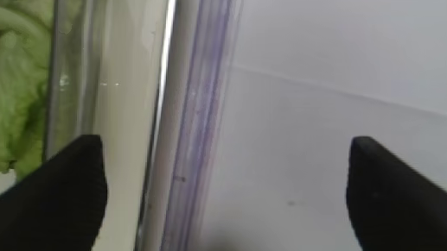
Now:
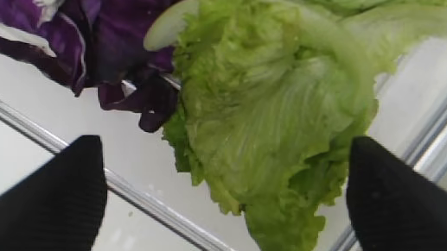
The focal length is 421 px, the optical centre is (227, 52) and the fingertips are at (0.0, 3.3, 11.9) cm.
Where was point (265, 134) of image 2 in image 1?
[2, 105]
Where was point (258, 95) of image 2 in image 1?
out of view
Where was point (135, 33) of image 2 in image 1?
out of view
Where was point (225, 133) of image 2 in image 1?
out of view
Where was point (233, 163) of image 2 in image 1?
out of view
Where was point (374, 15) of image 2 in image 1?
out of view
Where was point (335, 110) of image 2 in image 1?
[34, 69]
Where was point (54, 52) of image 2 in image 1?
out of view
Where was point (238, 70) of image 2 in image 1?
out of view
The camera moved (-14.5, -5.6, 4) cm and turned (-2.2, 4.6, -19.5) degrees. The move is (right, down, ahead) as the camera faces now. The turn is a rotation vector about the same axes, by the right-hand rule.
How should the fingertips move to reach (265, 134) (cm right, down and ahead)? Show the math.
Match in image 1: (2, 105)
Lens distortion: small
With the camera's turn undone = (2, 105) rotated by (2.2, -4.6, 19.5) degrees = (-45, 3)
Shift in x = -45 - 265 = -310 px
Pixels from centre = -45 - 227 = -272 px
Depth = (focal length * move right - pixels from centre * move ahead) / shift = (421 * (-14.5) - (-272) * 4) / (-310) = (-6104.5 - (-1088)) / (-310) = -5016.5 / (-310) = 16.2 cm
Right of the camera = (x - centre x) * depth / focal length = (265 - 227) * 16.2 / 421 = 1.5 cm
Down from the camera = (y - centre y) * depth / focal length = (134 - 52) * 16.2 / 421 = 3.2 cm
From the fingertips = (right, down, depth) - fingertips = (1.5, 3.2, 16.2) - (0.0, 3.3, 11.9) = (1.5, -0.1, 4.3) cm
Between the fingers? no
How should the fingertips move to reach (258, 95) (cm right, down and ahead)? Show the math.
Match in image 1: out of view, so can't triangulate
Estimated depth ≈ 15.5 cm
Right of the camera = (x - centre x) * depth / focal length = (258 - 227) * 15.5 / 421 = 1.1 cm
Down from the camera = (y - centre y) * depth / focal length = (95 - 52) * 15.5 / 421 = 1.6 cm
From the fingertips = (right, down, depth) - fingertips = (1.1, 1.6, 15.5) - (0.0, 3.3, 11.9) = (1.1, -1.7, 3.6) cm
Between the fingers? no
